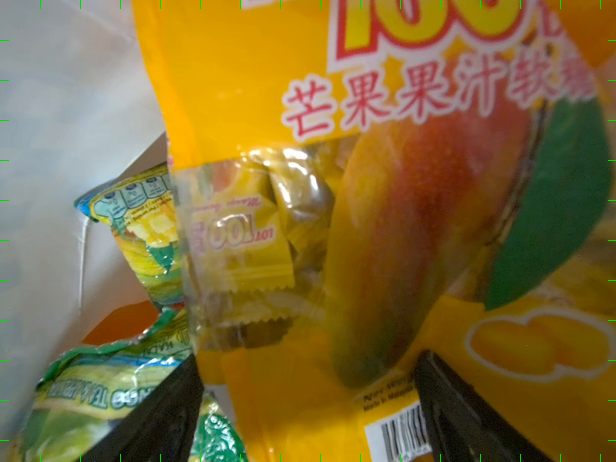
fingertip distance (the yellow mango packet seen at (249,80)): 8.8 cm
